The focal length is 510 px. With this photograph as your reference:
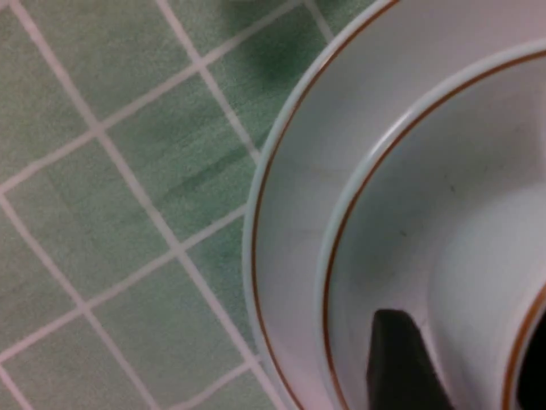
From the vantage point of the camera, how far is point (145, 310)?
17.7 cm

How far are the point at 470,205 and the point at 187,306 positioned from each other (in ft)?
0.322

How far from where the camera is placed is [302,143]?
0.152 metres

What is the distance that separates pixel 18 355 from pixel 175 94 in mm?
106

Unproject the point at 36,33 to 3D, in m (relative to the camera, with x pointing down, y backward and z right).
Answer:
(-0.054, -0.164, -0.074)

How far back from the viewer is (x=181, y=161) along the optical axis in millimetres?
169

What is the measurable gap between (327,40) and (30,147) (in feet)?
0.333

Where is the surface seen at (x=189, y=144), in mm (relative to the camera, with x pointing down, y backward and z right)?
(-20, -169, -27)

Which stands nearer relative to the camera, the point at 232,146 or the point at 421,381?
the point at 421,381

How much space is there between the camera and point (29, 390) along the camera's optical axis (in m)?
0.182

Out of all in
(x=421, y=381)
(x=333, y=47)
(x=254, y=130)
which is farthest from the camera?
(x=254, y=130)

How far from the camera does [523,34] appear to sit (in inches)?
5.93

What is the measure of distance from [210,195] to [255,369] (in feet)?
0.208

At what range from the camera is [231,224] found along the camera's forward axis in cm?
17.2

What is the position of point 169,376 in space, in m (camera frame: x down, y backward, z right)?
(0.060, -0.180, -0.036)

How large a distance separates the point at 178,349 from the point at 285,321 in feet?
0.143

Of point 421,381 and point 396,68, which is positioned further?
point 396,68

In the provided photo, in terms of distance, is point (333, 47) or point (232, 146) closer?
point (333, 47)

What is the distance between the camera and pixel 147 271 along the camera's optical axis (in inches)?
6.89

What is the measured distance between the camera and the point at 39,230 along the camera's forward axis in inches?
6.83

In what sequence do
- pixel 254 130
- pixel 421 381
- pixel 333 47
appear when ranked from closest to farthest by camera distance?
pixel 421 381
pixel 333 47
pixel 254 130

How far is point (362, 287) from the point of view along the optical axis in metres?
0.162

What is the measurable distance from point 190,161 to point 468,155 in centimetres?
8.7
